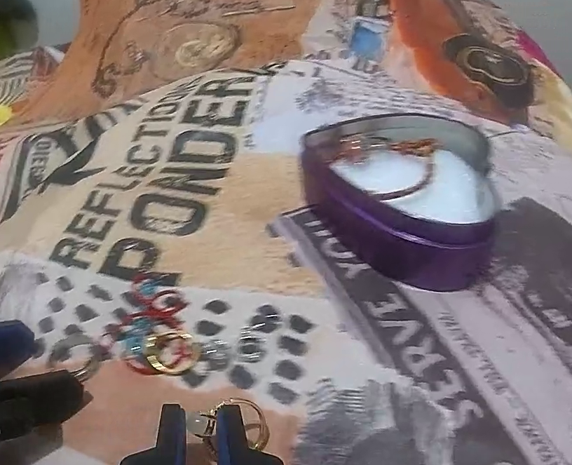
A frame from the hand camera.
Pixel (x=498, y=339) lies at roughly 15.1 cm from the camera.
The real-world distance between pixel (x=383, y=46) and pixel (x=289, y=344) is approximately 52.9 cm.
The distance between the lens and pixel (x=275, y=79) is 30.3 cm.
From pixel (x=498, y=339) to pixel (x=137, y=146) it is 23.4 cm.
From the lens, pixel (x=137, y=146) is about 26.8 cm away.
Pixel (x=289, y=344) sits 15.6 cm from the camera.
